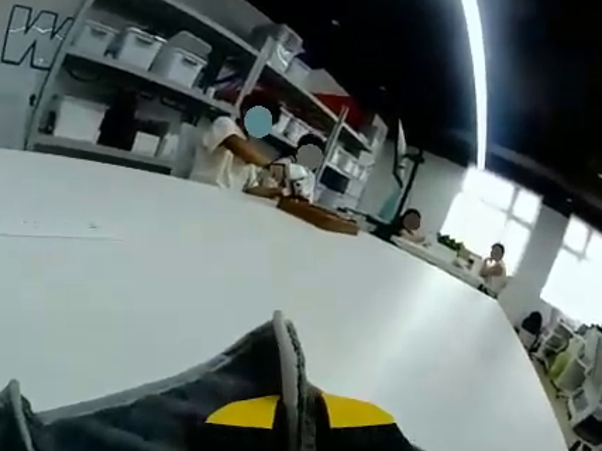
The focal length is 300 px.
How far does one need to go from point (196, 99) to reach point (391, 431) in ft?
7.752

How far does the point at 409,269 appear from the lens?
98.8cm

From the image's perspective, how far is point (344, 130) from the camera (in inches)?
142.91

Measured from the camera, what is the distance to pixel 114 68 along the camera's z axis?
4.812 feet

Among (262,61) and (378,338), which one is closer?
(378,338)

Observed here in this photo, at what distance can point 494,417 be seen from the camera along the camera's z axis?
0.217 metres

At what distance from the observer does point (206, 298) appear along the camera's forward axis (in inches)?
10.26

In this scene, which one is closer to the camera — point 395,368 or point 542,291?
point 395,368

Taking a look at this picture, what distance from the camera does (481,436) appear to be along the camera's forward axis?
18.3 centimetres

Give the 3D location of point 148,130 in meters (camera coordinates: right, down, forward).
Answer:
(-1.238, -0.823, 2.159)

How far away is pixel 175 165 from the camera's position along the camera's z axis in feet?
5.280

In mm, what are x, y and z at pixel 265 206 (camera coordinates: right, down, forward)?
(-125, -69, 1065)

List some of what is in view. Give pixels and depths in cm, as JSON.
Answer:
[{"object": "dark grey towel", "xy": [123, 420], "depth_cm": 9.7}, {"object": "white table", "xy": [123, 265], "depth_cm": 24.6}]

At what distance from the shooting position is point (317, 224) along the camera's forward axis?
42.80 inches

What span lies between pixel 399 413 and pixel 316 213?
935 millimetres

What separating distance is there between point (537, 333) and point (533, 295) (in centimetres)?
65.8

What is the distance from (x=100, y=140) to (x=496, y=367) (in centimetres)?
238.5

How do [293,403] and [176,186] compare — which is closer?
[293,403]
